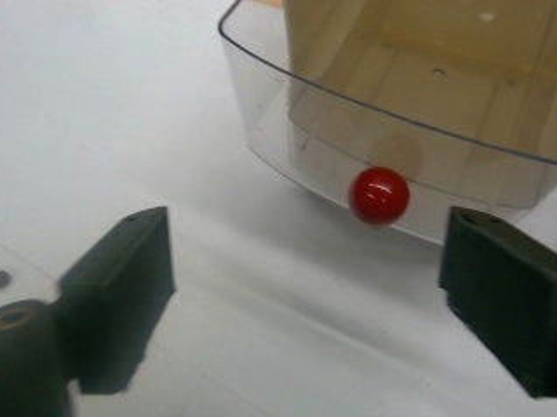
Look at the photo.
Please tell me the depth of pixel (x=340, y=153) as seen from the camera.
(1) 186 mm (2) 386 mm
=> 1
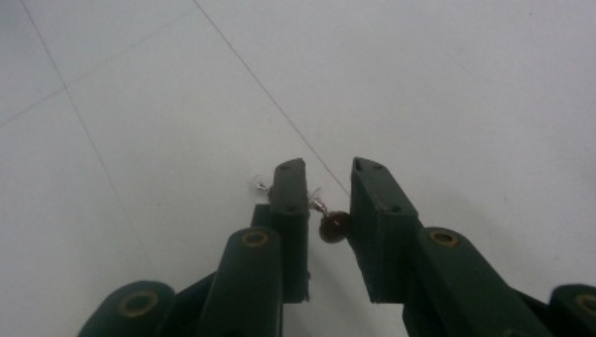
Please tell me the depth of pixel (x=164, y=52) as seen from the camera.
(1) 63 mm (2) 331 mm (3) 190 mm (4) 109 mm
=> 3
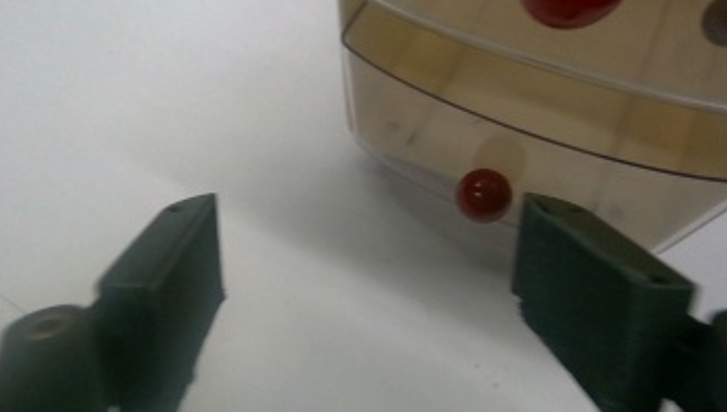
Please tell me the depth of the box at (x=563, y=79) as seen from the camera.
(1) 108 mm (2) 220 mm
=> 2
